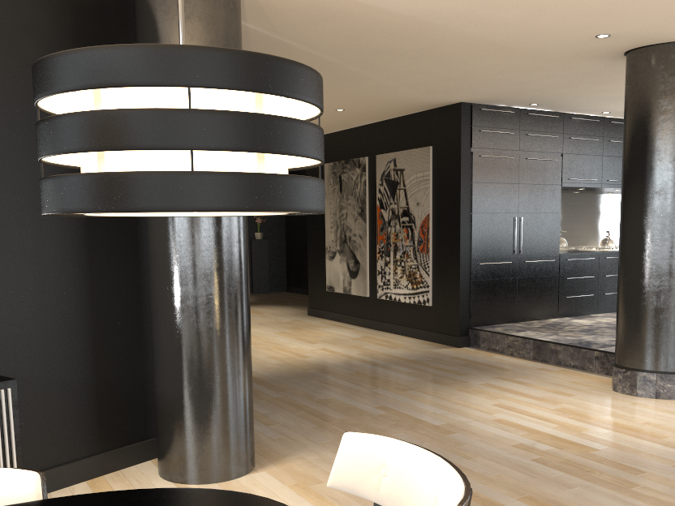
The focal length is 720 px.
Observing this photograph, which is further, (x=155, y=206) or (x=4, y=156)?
(x=4, y=156)

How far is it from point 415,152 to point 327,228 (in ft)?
7.86

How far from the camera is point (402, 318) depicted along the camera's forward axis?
9080 millimetres

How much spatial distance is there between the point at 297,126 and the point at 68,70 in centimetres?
38

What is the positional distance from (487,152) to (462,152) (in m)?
0.35

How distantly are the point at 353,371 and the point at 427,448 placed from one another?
2468mm

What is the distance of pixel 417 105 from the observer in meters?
8.22

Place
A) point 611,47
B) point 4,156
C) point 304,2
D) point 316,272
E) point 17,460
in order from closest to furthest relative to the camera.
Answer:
point 17,460, point 4,156, point 304,2, point 611,47, point 316,272

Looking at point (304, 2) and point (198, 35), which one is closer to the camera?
point (198, 35)

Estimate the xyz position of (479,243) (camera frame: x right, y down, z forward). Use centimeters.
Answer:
(163, -10, 818)

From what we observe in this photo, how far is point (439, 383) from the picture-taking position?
6268 mm

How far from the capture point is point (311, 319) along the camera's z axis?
10876 mm

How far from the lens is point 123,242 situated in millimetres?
4168

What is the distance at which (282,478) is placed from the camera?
3.91 meters

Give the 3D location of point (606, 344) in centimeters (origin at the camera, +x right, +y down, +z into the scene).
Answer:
(263, 89, 689)

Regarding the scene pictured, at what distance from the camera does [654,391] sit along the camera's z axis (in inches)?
219

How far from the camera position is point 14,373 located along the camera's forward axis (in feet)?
12.0

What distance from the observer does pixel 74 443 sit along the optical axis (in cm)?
390

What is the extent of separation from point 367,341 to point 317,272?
2618mm

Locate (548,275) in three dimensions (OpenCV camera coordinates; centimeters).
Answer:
(259, 27, 874)

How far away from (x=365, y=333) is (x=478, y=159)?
2.69 m

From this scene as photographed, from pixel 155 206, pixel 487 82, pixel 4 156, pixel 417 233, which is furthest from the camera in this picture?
pixel 417 233

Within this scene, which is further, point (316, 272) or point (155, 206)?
point (316, 272)
